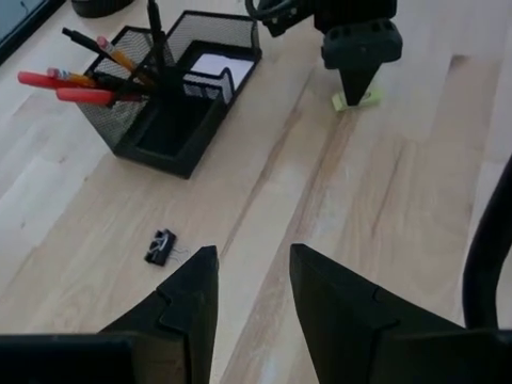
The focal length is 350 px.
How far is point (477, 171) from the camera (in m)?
0.310
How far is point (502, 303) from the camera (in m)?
0.254
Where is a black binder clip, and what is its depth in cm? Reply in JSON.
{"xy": [165, 238], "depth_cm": 32.8}
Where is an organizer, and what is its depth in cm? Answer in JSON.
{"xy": [156, 129], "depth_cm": 40.3}
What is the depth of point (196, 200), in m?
0.358
